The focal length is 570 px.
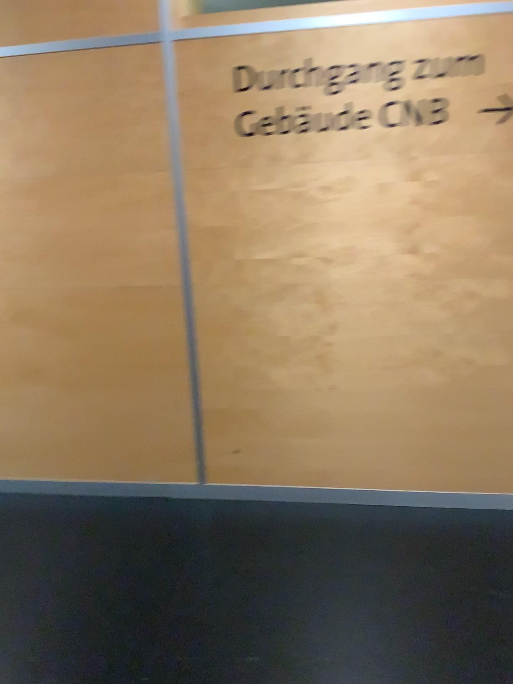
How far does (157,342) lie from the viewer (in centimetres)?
263

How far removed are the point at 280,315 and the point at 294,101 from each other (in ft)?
2.92

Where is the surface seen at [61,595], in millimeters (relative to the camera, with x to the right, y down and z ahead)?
(-737, 993, 2150)

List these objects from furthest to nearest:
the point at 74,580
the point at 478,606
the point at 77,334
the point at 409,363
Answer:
1. the point at 77,334
2. the point at 409,363
3. the point at 74,580
4. the point at 478,606

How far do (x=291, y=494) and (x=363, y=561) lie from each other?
0.56m

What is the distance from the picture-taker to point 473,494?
2629 millimetres

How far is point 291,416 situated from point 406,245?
93 centimetres

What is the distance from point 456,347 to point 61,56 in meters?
2.08

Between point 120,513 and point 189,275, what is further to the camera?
point 120,513

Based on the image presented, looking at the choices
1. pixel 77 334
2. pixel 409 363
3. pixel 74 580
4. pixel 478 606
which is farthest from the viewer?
pixel 77 334

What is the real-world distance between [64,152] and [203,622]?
1976 millimetres

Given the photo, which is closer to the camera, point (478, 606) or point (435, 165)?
point (478, 606)

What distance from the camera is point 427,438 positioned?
2584 mm

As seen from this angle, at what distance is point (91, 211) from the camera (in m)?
2.52

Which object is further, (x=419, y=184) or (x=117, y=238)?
(x=117, y=238)

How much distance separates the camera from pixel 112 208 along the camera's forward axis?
8.21ft

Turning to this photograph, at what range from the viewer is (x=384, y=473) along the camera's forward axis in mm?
2658

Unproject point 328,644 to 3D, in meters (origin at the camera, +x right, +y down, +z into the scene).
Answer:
(0.24, 1.02, 1.86)

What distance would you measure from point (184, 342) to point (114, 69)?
119 cm

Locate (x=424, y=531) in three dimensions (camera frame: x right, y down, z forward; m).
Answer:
(0.74, 0.86, 2.45)

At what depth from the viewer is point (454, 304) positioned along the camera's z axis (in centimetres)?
242

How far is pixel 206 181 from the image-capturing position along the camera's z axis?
2.42 m

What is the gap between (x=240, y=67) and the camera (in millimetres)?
2279
